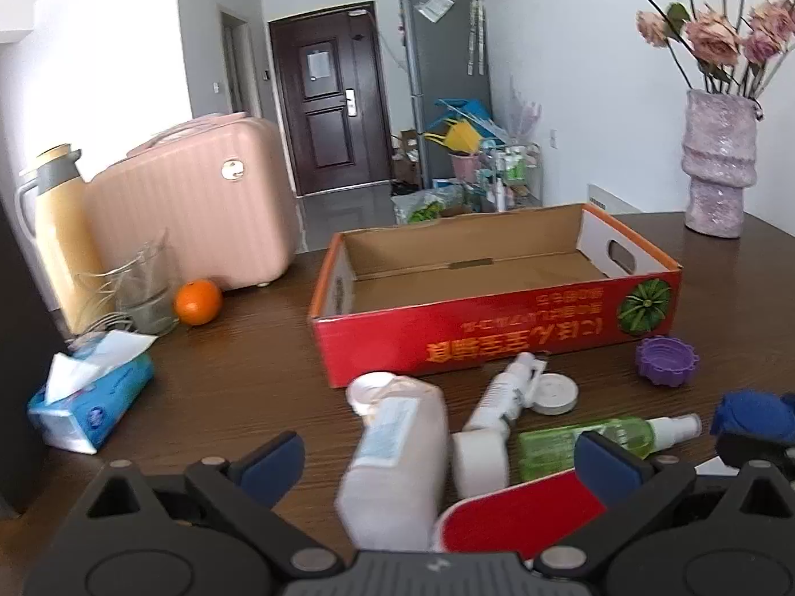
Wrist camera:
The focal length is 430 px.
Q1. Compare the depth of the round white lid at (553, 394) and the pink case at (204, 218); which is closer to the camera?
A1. The round white lid

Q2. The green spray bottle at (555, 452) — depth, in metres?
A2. 0.244 metres

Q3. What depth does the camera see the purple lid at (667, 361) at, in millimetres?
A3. 316 millimetres

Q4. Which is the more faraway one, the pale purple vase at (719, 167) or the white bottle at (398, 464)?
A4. The pale purple vase

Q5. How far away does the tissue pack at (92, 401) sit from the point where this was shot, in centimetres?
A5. 30.3 centimetres

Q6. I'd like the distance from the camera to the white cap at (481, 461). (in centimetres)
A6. 22.7 centimetres

